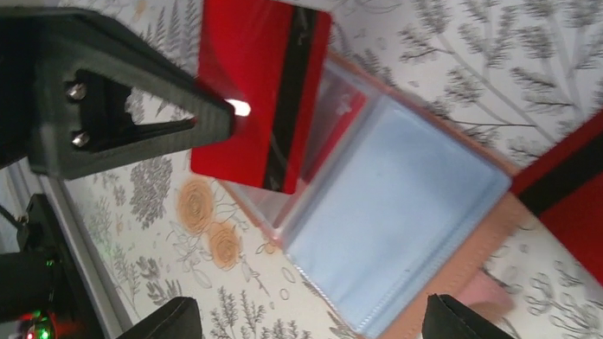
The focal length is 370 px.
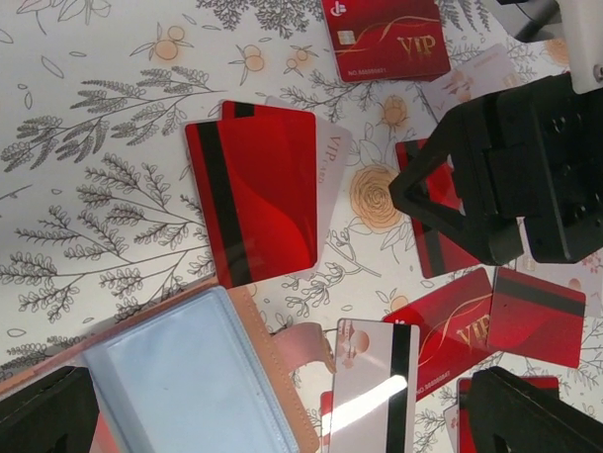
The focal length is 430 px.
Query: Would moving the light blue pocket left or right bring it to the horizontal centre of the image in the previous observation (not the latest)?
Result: left
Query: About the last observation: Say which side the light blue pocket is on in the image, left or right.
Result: left
